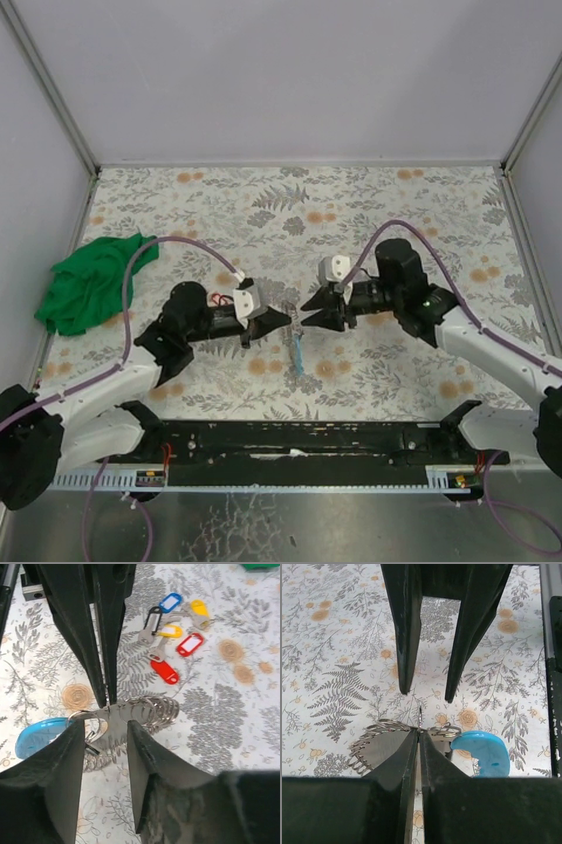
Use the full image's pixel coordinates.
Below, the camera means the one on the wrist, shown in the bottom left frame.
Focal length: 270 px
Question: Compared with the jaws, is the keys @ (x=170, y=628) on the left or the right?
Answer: Right

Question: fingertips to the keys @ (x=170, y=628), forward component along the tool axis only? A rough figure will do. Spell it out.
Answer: Two hundred fifty-four millimetres

